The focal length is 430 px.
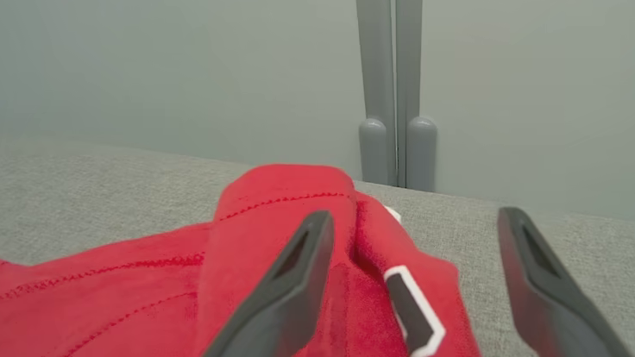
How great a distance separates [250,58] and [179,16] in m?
0.099

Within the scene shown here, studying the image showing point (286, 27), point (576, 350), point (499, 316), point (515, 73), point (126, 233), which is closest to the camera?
point (576, 350)

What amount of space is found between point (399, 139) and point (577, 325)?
51.3 cm

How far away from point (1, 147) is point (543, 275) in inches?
17.66

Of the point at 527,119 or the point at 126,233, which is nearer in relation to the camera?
the point at 126,233

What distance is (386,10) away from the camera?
1.553ft

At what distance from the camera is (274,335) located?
7.6 cm

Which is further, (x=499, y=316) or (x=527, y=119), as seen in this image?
(x=527, y=119)

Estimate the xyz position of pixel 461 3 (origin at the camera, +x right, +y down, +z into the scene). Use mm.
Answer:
(153, -187, 439)

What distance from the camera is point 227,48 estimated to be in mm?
576

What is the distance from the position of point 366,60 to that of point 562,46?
0.222 meters

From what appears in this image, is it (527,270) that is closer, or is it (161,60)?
(527,270)

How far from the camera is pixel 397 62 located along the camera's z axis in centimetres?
50.6

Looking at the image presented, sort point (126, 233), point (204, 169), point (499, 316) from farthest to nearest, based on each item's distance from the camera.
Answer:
point (204, 169) → point (126, 233) → point (499, 316)

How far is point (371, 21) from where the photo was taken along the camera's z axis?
488 mm

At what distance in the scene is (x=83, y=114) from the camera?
0.748m

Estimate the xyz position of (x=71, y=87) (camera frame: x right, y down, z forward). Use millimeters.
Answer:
(-367, -138, 722)

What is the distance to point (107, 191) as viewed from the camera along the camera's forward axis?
32.0cm

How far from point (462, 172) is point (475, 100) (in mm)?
111

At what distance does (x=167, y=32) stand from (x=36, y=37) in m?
0.227

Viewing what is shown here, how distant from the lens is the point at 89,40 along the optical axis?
65.4 cm

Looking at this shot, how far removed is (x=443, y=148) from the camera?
556mm

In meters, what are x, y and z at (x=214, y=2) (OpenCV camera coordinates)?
(-0.120, -0.211, 0.544)
